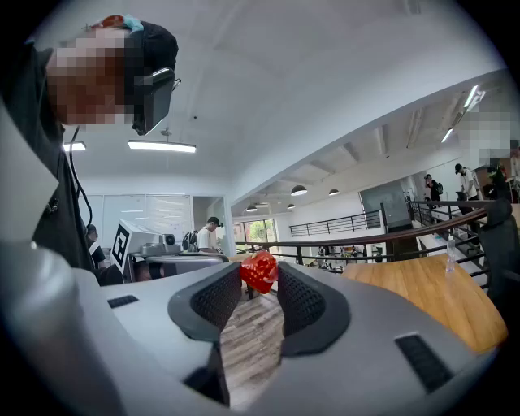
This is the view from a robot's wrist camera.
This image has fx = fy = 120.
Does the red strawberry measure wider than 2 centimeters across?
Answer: yes
